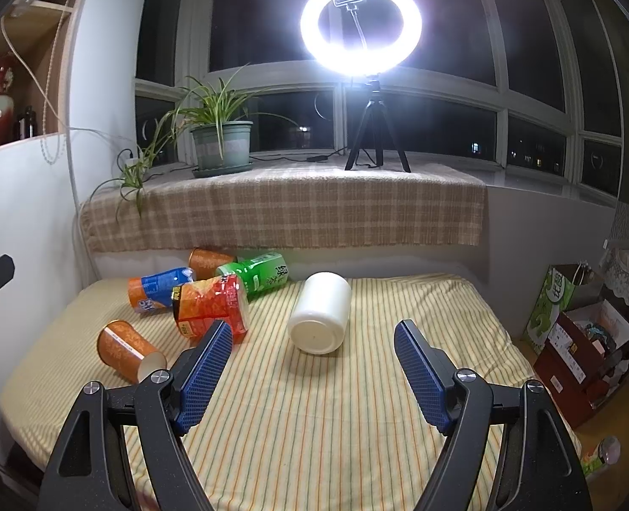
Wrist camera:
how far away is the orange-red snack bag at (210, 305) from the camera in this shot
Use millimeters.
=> 305 millimeters
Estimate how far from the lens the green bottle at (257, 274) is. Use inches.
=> 16.5 inches
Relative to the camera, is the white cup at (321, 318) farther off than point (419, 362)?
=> yes
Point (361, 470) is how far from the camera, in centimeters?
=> 17.0 centimeters
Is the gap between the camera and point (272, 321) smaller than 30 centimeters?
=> no
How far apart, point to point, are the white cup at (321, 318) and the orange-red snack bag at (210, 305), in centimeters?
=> 13.8 centimeters
